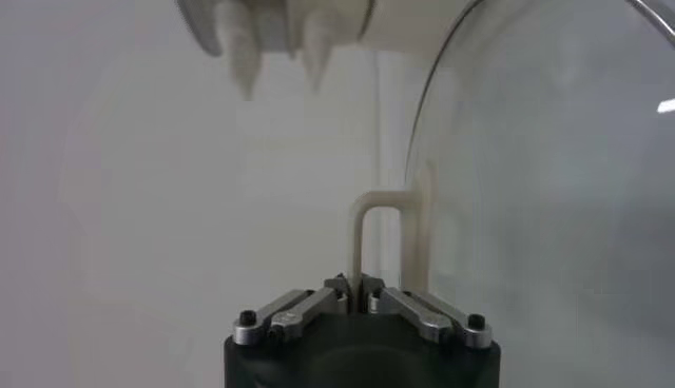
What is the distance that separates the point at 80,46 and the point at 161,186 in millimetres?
248

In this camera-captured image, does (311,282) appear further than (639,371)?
Yes

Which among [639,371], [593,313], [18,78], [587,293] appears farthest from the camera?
[18,78]

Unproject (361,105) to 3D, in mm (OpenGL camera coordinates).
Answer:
(38, 153, -593)

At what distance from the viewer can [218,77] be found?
0.567m

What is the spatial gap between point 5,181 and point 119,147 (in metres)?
0.182

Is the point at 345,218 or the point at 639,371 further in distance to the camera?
the point at 345,218

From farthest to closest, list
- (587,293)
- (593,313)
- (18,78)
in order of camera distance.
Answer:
(18,78) → (587,293) → (593,313)

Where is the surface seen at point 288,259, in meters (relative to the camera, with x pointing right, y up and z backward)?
(-0.088, -0.112, -0.601)

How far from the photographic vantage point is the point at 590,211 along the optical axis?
21.6 centimetres

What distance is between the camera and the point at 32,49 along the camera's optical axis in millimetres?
533

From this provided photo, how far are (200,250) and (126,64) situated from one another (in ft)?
1.058

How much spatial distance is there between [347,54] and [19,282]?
65.6cm

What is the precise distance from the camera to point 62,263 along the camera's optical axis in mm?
565

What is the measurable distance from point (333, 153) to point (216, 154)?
196mm

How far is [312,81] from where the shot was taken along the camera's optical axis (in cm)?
58.2

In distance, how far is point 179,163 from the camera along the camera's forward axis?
22.52 inches

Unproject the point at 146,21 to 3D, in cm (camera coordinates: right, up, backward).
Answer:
(-30.8, 27.7, -54.8)

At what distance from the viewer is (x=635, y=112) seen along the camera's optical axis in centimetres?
18.3

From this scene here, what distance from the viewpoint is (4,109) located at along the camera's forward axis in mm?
536

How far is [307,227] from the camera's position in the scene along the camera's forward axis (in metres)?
0.600

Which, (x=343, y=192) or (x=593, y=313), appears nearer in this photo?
(x=593, y=313)

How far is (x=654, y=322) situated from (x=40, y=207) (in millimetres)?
742
